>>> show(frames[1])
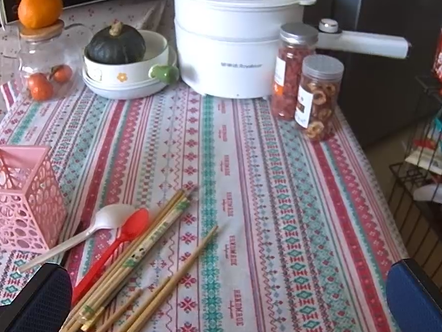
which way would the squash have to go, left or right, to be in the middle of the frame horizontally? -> right
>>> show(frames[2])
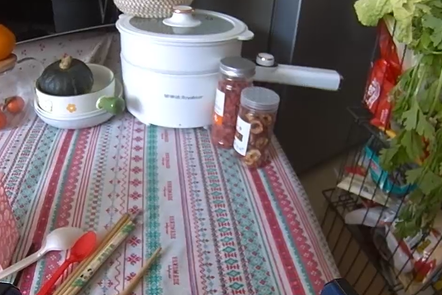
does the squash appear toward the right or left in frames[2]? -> left
